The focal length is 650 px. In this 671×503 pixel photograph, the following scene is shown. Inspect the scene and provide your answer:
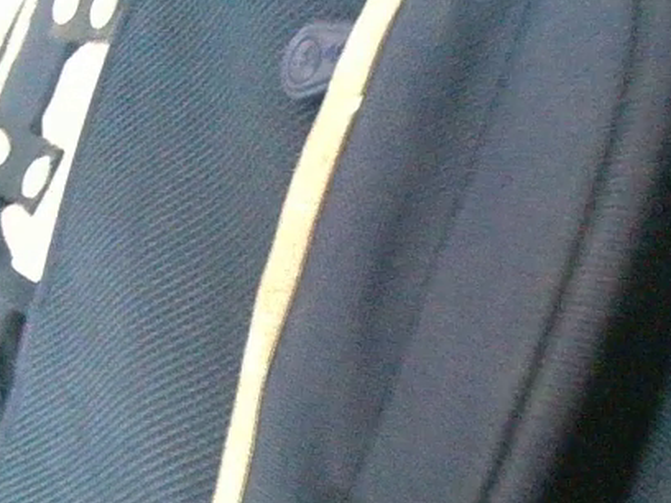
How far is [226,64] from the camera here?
152mm

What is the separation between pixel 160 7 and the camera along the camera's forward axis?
17.0 cm

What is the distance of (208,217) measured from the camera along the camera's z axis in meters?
0.147

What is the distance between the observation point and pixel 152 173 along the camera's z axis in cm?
15.9

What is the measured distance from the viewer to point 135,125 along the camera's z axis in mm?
166

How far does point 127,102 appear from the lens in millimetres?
169

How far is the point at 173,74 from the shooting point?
0.162m

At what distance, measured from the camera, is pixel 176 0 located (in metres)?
0.167

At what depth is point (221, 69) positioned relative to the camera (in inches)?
6.01
